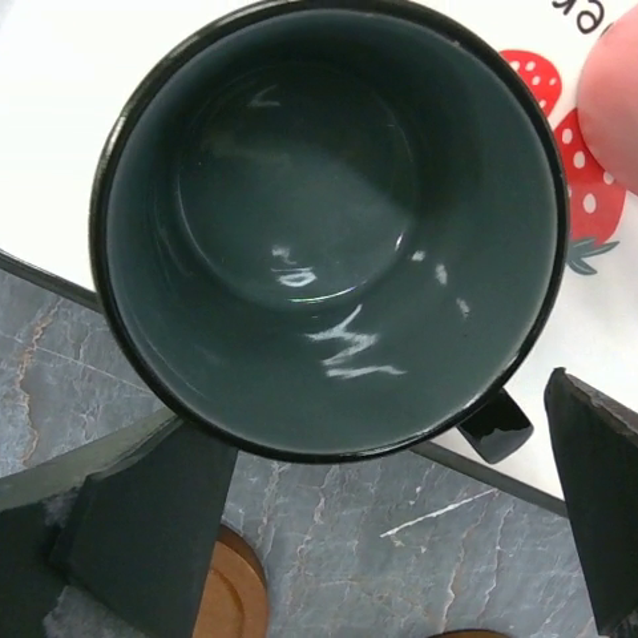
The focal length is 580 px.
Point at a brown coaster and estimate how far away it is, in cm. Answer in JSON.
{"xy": [235, 601], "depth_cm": 23.5}
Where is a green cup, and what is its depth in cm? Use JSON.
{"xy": [330, 213], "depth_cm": 16.6}
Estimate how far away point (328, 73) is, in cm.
15.1
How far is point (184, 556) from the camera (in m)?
0.110
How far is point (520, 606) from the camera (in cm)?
30.0
